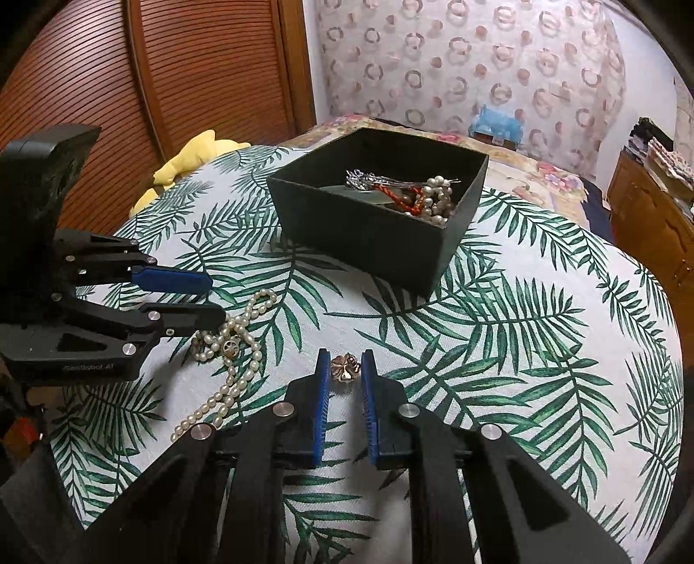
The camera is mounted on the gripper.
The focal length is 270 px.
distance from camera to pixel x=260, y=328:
16.1 centimetres
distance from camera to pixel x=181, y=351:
15.5 centimetres
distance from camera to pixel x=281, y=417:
7.4 centimetres
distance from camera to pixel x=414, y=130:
116.6 centimetres
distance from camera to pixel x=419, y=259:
14.1 centimetres
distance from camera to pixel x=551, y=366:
12.2 centimetres
